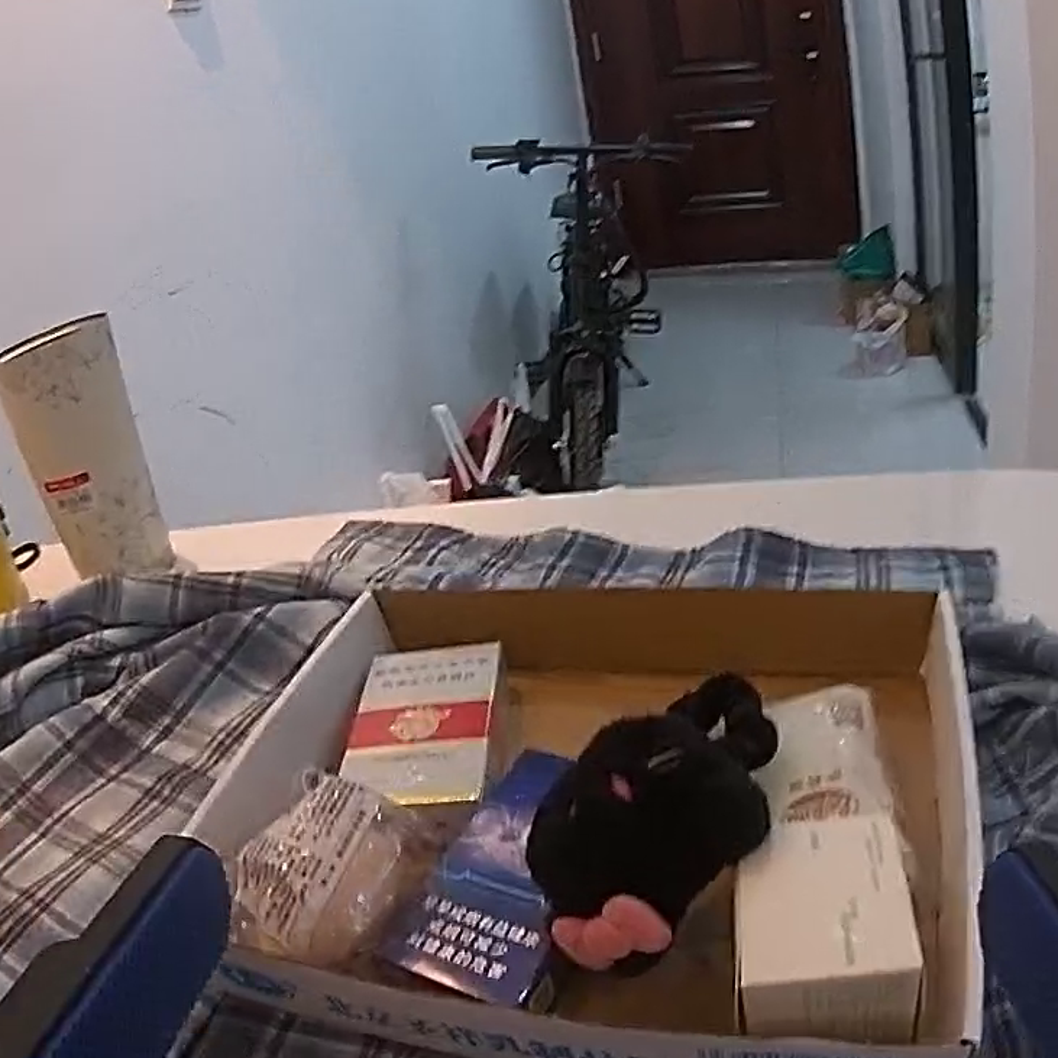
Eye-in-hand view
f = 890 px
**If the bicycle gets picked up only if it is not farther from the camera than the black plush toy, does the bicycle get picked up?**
no

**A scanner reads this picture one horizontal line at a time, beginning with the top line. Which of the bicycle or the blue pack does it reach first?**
the bicycle

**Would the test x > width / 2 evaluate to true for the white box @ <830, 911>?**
yes

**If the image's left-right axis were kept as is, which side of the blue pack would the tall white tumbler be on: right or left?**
left

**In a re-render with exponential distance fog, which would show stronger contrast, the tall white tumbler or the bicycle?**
the tall white tumbler

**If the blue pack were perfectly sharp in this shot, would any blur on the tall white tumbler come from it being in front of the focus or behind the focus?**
behind the focus

